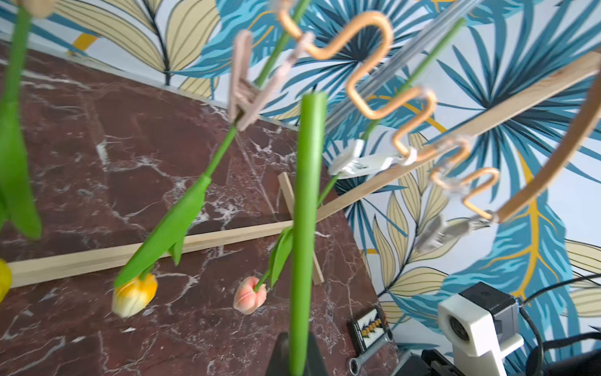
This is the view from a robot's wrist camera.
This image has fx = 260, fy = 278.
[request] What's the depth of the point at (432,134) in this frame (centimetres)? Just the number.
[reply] 73.5
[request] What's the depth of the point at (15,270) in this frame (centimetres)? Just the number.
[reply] 23.9
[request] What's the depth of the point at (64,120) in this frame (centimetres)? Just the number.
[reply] 37.1
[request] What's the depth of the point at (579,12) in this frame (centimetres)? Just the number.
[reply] 56.2
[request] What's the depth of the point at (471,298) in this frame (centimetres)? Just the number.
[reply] 20.5
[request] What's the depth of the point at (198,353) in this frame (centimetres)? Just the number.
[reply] 36.0
